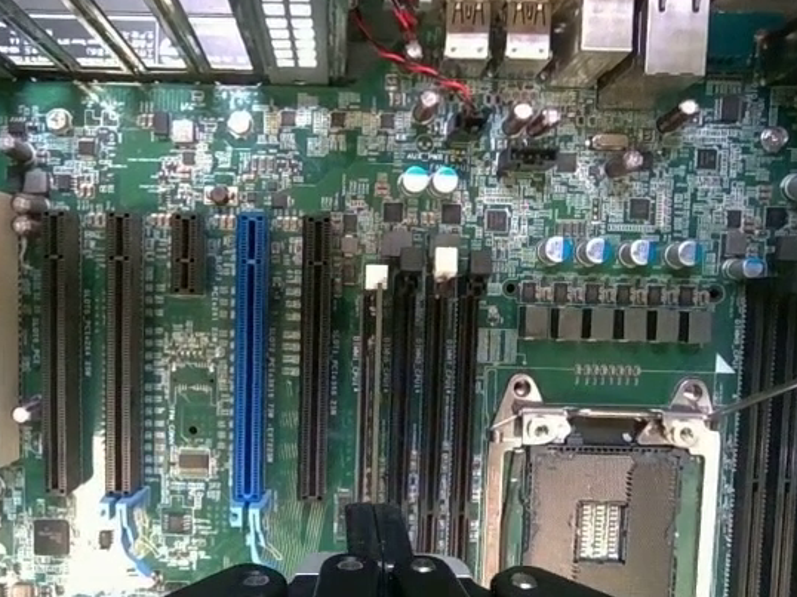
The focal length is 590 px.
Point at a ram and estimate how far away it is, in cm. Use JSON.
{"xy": [372, 411], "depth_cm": 19.0}
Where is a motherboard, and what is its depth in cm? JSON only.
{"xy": [197, 411], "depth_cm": 19.2}
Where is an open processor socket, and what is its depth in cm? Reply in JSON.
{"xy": [603, 508], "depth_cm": 19.0}
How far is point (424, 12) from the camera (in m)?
0.166
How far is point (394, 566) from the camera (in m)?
0.113
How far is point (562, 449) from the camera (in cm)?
18.9
